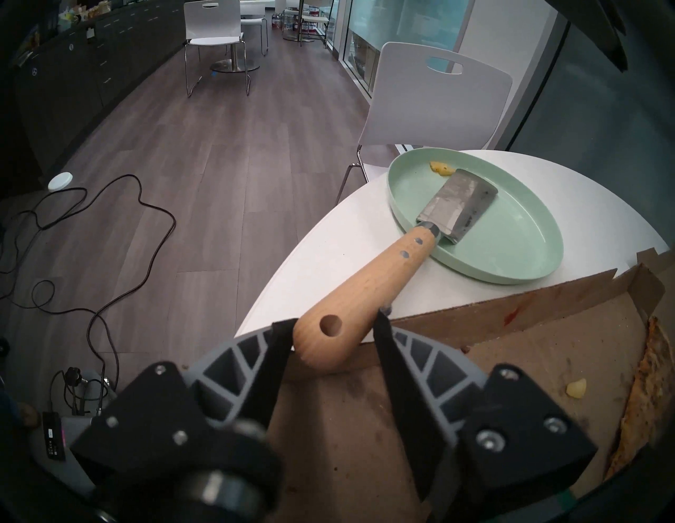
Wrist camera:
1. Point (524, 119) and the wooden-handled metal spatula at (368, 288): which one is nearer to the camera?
The wooden-handled metal spatula at (368, 288).
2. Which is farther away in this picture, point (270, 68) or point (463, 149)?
Point (270, 68).
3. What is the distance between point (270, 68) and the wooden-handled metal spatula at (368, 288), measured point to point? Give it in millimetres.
3556 mm.
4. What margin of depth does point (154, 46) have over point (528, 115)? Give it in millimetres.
1509 mm.
